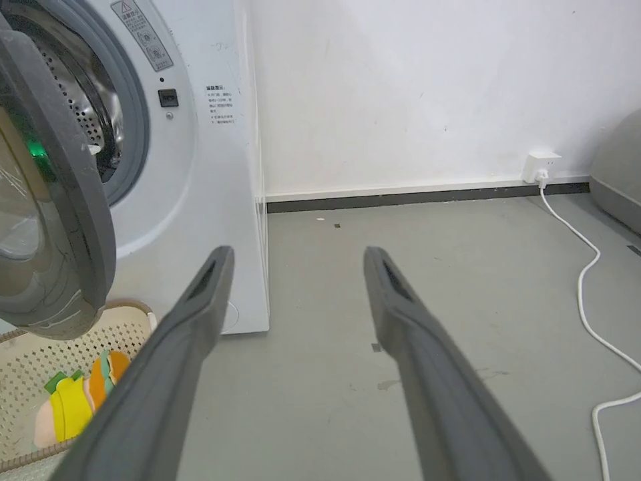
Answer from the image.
**Give the depth of the surface at (158, 34) relative to the camera.
a. 36 cm b. 22 cm**
a

**Can you tell me whether the surface at (579, 123) or the surface at (212, 55) is closer to the camera?
a. the surface at (579, 123) b. the surface at (212, 55)**
b

**Guess how far the surface at (466, 276) is from the lens.
a. 169 cm b. 86 cm c. 654 cm d. 332 cm**
b

